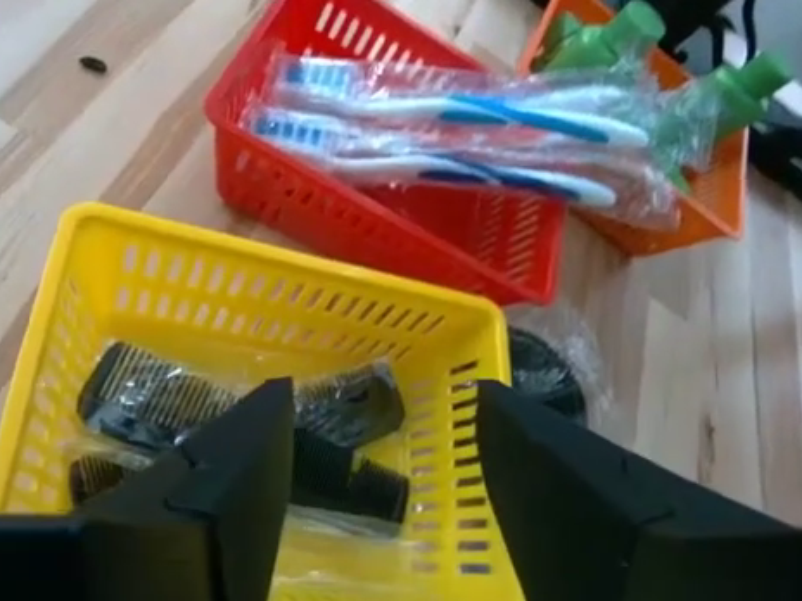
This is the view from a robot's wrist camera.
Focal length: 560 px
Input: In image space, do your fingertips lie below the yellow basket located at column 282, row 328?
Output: Yes.
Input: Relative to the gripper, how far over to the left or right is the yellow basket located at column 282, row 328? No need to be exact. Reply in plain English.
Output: I need to move sideways to line up with the yellow basket located at column 282, row 328, and the move is 32 millimeters left.
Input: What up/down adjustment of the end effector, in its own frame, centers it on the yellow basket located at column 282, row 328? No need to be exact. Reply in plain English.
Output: The up/down move of the end effector in its own frame that lines it up with the yellow basket located at column 282, row 328 is 22 millimeters down.
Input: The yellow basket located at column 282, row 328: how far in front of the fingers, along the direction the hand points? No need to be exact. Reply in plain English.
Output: Counting only the direction the gripper points, the yellow basket located at column 282, row 328 is ahead of the jaw tips by 104 millimeters.
